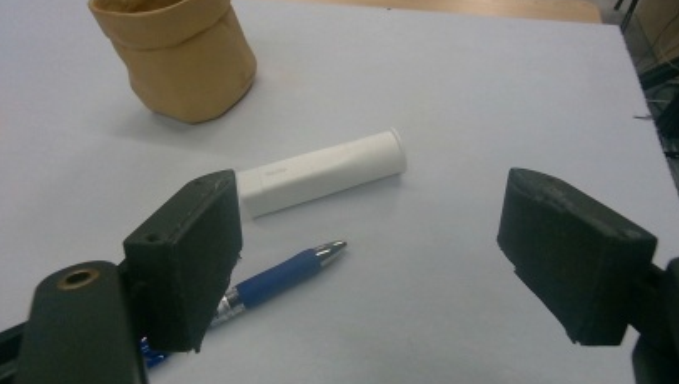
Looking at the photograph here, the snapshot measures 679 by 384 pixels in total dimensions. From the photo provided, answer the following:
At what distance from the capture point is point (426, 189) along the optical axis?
20.0 cm

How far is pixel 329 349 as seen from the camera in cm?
14.8

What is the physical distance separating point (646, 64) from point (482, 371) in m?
1.611

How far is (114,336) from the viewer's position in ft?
0.173

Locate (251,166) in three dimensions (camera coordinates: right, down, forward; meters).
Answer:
(-0.054, -0.016, 0.222)

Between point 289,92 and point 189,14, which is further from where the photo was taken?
point 289,92

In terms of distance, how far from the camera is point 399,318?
155 mm

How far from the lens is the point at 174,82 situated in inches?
8.98

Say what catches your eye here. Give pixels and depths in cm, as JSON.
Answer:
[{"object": "pen", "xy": [276, 282], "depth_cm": 16.1}]

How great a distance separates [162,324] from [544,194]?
0.087m

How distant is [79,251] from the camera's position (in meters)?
0.190

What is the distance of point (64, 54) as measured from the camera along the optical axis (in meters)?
0.332

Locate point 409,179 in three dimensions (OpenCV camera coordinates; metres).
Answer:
(0.040, -0.007, 0.205)

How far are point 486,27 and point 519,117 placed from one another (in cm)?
12.3

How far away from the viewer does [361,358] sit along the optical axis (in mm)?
145

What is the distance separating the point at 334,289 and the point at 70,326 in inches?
4.73

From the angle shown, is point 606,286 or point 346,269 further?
point 346,269

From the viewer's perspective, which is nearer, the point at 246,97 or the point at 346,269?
the point at 346,269
